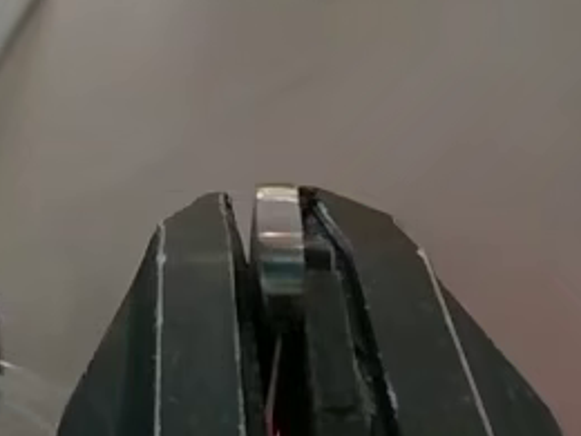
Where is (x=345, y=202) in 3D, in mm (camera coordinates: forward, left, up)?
(88, -5, 2)

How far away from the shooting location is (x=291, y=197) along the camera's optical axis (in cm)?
8.4

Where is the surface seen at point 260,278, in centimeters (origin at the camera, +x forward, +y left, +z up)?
(7.4, 0.3, -0.5)

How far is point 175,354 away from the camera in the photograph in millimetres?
67

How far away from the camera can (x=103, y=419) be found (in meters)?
0.064

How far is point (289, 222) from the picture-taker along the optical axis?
0.080 m

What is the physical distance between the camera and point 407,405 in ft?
0.211

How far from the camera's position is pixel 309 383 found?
0.068m

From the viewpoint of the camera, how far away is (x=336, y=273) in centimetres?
7.8

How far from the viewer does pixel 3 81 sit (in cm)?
54.8

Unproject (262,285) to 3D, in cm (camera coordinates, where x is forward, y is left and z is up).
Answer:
(7.4, 0.2, -0.5)

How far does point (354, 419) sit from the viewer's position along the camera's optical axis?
0.215ft
